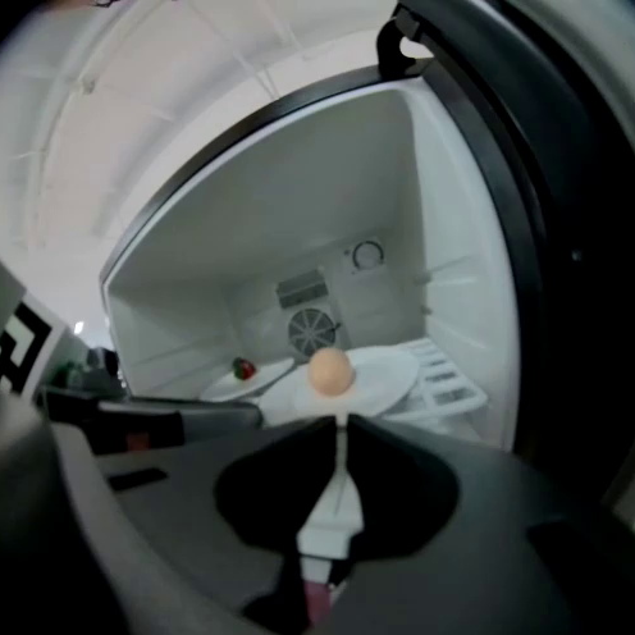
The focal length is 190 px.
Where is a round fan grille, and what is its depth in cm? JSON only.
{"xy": [311, 330], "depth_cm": 30.5}
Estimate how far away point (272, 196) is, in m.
0.14
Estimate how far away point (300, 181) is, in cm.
12.6
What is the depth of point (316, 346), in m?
0.31
